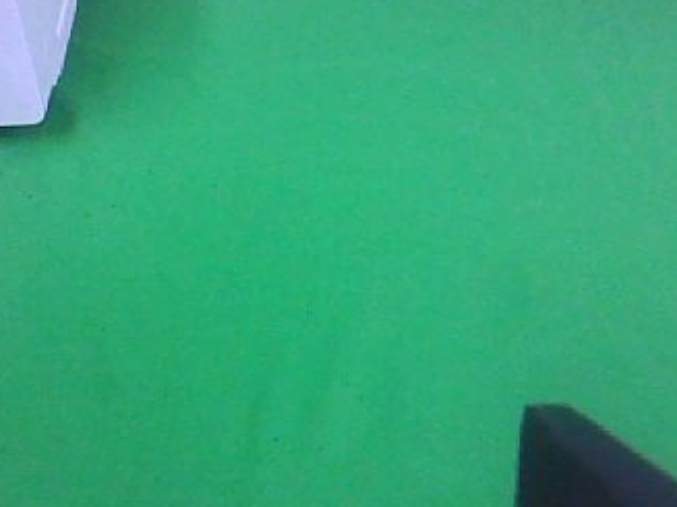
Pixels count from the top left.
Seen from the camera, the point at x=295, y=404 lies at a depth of 17.0 inches.
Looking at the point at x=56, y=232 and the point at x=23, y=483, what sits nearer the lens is the point at x=23, y=483.
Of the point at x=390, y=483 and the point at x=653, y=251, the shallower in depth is the point at x=390, y=483.
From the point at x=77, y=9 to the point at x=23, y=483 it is 12.3 inches.
